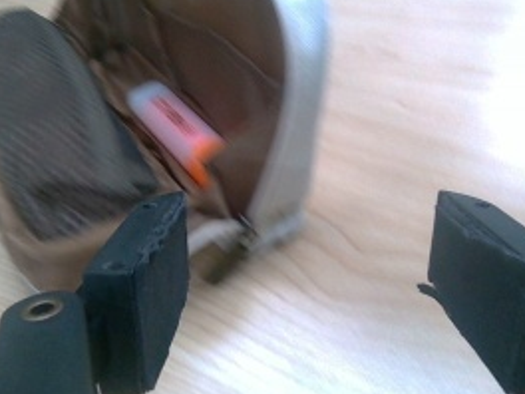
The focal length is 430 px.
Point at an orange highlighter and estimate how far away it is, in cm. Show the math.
Pixel: (174, 122)
Endpoints: (161, 144), (195, 113)
Size in pixels = √((195 - 161)² + (144 - 113)²) = 46 px
Actual size ≈ 2.5 cm
Distance = focal length · actual size / size in pixels = 430 · 2.5 / 46 = 23.4 cm
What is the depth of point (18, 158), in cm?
18.9
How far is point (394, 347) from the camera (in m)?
0.155
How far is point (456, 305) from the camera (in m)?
0.089
